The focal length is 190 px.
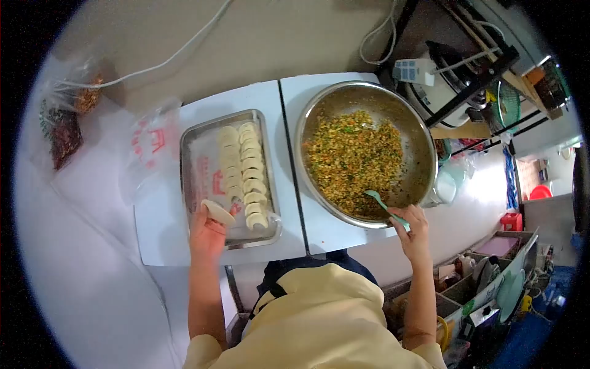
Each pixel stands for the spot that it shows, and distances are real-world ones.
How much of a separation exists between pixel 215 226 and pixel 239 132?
0.277 m

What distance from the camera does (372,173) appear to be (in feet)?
1.490

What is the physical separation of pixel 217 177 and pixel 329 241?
1.140 feet

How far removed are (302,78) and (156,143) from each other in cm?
51.2

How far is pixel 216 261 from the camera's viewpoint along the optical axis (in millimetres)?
314

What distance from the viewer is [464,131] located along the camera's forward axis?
1.798 feet

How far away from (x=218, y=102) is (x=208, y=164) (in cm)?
20.8

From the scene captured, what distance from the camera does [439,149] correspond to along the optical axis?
858mm

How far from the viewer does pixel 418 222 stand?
0.302 m

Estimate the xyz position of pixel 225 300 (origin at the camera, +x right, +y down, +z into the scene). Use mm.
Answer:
(-522, 771, 1085)

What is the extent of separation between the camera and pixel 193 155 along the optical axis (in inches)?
19.04

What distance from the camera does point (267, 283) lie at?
41.9 cm

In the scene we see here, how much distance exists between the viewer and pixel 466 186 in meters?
1.342

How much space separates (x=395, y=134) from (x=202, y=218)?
1.704ft

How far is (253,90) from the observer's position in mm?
521

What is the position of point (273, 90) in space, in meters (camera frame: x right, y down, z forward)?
(-0.082, -0.307, 0.521)

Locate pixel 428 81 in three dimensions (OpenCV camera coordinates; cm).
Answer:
(32.1, -27.4, 33.3)
